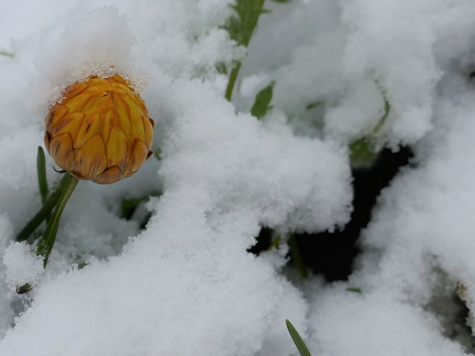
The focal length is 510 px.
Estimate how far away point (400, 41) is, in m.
0.156
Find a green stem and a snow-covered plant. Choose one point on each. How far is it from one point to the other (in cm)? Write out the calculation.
Green stem: at (55, 219), depth: about 13.1 cm
Snow-covered plant: at (90, 146), depth: about 11.4 cm
Offset in the image plane: about 2.3 cm
Depth offset = 13.1 - 11.4 = 1.7 cm
Total distance = sqrt(offset in the image plane^2 + depth offset^2) = sqrt(2.3^2 + 1.7^2) = 2.9 cm
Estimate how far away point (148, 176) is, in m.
0.163
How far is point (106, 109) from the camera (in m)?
0.114
